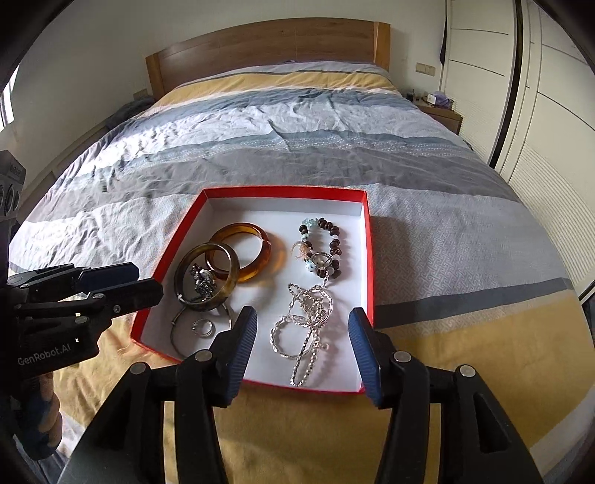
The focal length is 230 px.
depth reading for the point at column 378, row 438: 0.12 m.
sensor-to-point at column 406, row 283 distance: 0.21 m.
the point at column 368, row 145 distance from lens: 0.42 m.
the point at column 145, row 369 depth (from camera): 0.06 m.
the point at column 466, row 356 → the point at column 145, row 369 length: 0.23 m.
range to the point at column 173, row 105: 0.96 m.
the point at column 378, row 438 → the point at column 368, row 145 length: 0.47 m.
